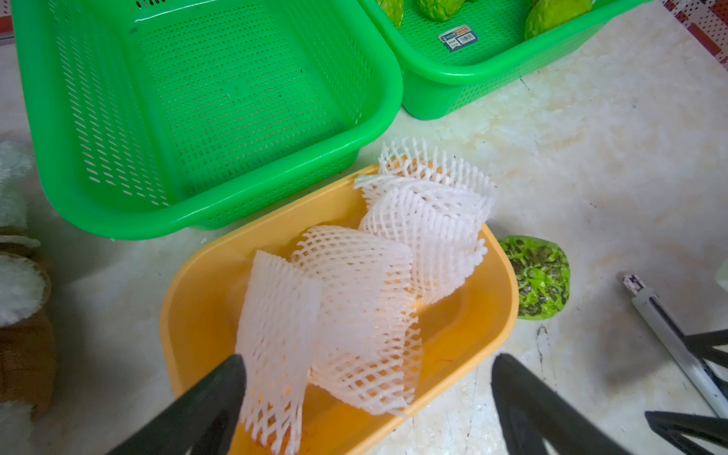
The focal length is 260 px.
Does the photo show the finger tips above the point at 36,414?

Yes.

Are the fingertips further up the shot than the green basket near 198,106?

No.

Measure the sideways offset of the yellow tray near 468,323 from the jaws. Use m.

0.09 m to the right or so.

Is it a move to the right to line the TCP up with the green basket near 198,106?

no

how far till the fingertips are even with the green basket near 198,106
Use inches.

11 in in the pointing direction.

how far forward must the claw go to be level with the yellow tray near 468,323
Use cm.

Roughly 10 cm.

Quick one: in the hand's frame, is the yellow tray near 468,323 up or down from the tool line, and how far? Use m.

The gripper should go 0.09 m down.

